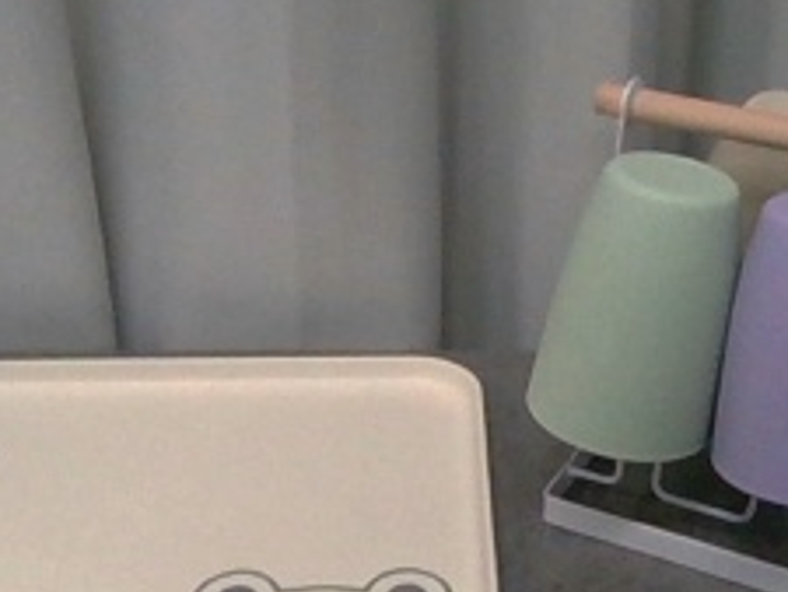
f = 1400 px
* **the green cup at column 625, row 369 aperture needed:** 7 cm
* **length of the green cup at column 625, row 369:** 13 cm
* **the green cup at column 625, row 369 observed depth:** 56 cm
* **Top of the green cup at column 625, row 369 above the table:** 16 cm
